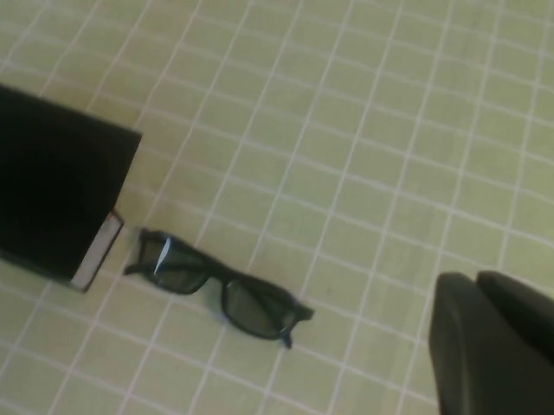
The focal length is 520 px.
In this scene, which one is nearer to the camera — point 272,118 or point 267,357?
point 267,357

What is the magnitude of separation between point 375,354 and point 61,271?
0.843 feet

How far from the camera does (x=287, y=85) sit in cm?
53.2

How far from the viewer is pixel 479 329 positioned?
0.091 metres

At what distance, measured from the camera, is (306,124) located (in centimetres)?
51.5

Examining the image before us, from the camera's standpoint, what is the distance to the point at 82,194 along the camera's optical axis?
421 millimetres

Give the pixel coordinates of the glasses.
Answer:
[257, 307]

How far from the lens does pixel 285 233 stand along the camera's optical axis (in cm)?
47.0

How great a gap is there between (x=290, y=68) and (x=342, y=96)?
62 millimetres

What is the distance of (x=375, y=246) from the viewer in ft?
1.532

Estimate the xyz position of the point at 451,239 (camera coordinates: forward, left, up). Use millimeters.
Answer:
(471, -157, -18)

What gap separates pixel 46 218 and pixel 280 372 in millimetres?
223

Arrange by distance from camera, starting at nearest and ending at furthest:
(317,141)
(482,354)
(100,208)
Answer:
1. (482,354)
2. (100,208)
3. (317,141)

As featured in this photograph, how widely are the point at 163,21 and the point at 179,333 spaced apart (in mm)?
331

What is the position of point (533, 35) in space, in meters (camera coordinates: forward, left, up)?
(0.558, -0.272, 0.193)

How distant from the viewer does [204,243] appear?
0.465 metres

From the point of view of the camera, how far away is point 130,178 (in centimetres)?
48.9

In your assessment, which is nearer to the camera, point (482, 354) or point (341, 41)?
point (482, 354)
